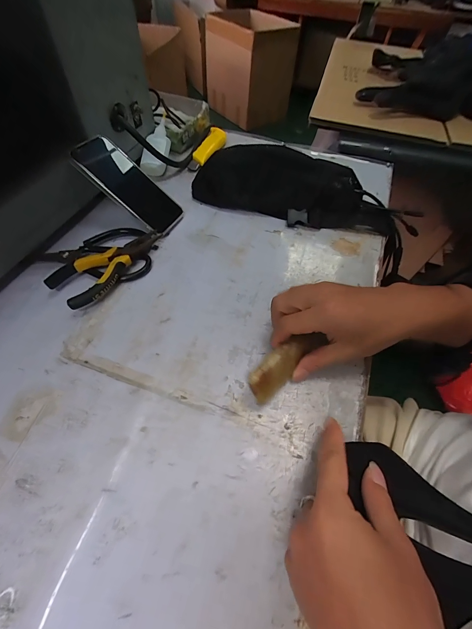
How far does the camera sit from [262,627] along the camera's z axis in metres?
0.21

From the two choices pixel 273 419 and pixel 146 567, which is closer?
pixel 146 567

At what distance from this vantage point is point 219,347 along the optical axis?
0.35 m

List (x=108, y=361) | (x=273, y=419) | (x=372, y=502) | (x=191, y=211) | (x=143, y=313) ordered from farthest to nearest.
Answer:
(x=191, y=211) → (x=143, y=313) → (x=108, y=361) → (x=273, y=419) → (x=372, y=502)

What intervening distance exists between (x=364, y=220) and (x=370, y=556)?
1.500 ft

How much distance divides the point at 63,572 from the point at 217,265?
1.160 feet

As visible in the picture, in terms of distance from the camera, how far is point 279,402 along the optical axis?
310mm

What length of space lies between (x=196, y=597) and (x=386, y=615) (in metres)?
0.14

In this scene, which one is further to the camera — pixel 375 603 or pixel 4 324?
pixel 4 324

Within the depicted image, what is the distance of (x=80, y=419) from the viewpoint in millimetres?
297

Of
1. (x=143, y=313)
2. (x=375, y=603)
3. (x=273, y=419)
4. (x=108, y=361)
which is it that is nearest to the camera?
(x=375, y=603)

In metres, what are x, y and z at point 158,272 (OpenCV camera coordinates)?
(-0.110, -0.060, 0.419)

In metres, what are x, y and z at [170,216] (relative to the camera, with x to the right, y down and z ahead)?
(-0.105, -0.158, 0.471)

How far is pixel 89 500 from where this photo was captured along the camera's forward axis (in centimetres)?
25.5

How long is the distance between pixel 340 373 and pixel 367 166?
0.51m

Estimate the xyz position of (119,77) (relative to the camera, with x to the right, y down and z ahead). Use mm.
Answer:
(-184, -373, 463)

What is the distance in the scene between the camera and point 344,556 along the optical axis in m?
0.17

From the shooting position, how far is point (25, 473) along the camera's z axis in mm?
267

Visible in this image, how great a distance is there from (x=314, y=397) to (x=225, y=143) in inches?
23.35

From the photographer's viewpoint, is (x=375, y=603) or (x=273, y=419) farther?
(x=273, y=419)

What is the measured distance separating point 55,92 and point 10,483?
474mm

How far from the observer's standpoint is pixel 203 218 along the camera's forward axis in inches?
19.20

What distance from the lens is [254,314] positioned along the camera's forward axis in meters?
0.38
